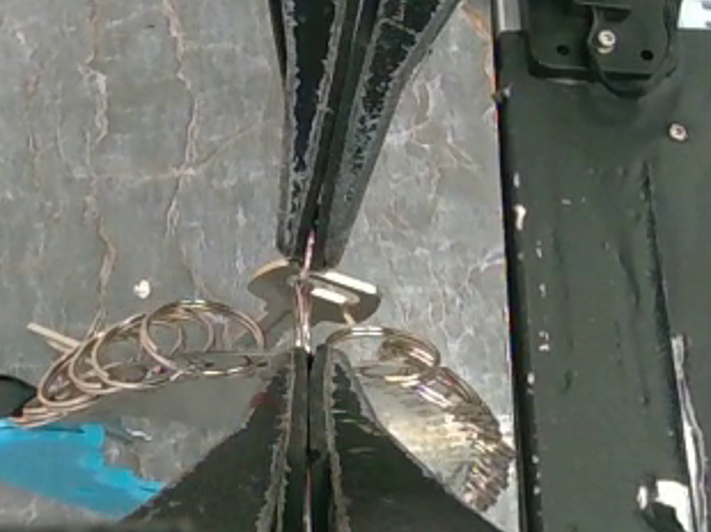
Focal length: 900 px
Out of the point at [269, 468] and the point at [88, 200], the one further from the camera is the point at [88, 200].
The point at [221, 95] lies at roughly 39.9 centimetres from the camera.
Of the point at [241, 33] and the point at [287, 402], the camera is farther from the point at [241, 33].
The point at [138, 184] lies at roughly 37.8 centimetres from the camera.
The estimated depth of the point at [657, 85] from the camera is 41.8 centimetres.
